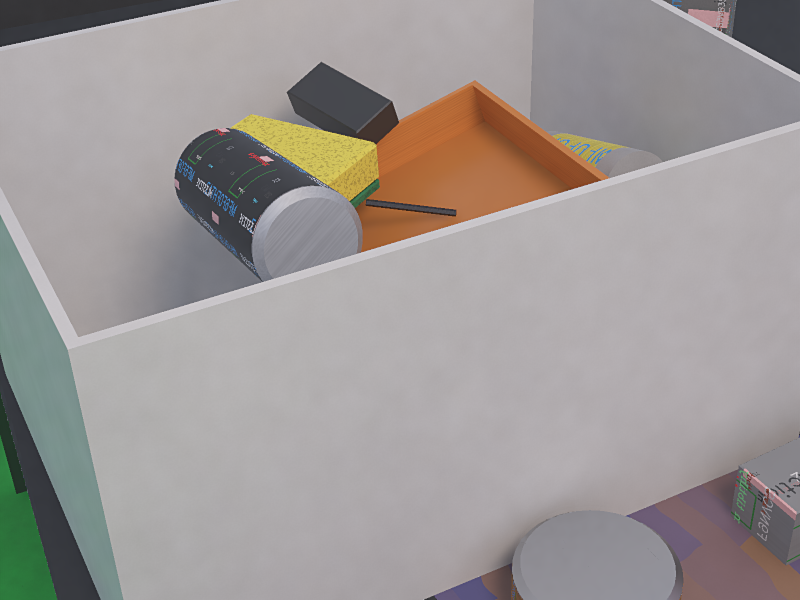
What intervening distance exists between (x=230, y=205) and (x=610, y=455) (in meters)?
0.245

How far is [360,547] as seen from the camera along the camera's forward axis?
24.75 inches

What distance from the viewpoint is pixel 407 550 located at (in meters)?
0.646

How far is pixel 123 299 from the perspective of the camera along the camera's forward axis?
0.845 m

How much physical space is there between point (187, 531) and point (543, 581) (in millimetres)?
181

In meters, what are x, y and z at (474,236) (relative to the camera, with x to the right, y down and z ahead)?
(0.032, -0.028, 0.559)

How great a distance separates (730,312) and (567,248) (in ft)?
0.418

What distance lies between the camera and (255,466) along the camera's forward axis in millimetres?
569

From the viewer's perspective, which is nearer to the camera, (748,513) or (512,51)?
(748,513)

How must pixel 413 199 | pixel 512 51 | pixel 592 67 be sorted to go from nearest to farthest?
pixel 413 199 → pixel 592 67 → pixel 512 51

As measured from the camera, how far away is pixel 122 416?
521 mm

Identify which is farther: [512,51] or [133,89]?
[512,51]

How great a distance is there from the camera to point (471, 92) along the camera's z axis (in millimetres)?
775

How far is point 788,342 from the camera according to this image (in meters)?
0.706

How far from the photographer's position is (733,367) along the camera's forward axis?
0.694 metres

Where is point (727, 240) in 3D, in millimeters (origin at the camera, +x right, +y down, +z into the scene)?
(163, -30, 639)

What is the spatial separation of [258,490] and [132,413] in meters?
0.081

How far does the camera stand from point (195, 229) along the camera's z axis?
0.844 meters

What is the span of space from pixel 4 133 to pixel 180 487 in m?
0.297

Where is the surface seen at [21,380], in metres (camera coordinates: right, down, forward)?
(-0.217, 0.046, 0.737)

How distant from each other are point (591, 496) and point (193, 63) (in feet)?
1.149

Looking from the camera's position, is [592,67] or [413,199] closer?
[413,199]

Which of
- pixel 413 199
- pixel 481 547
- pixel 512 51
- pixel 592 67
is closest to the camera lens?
pixel 481 547
